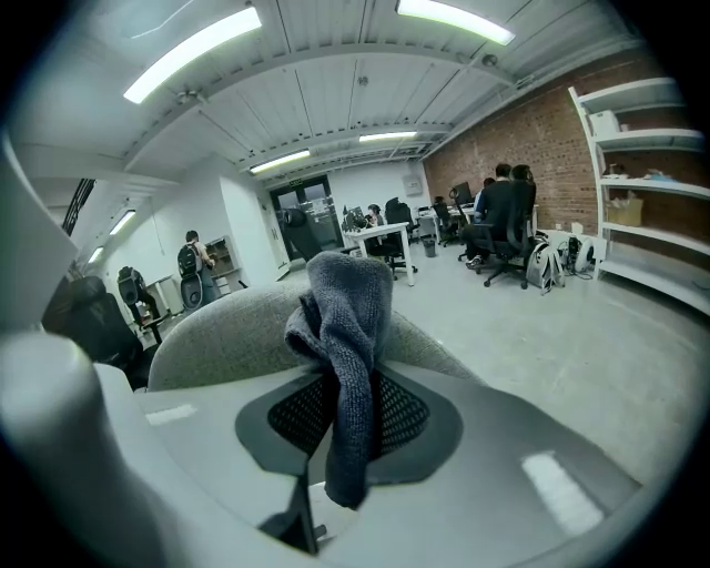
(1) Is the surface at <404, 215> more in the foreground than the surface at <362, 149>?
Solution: yes
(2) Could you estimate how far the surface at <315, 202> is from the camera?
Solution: 460cm
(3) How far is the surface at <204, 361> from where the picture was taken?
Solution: 12cm
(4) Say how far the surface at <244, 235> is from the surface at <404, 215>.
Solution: 286cm
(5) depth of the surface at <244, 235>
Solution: 284cm
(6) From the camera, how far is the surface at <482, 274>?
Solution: 174cm
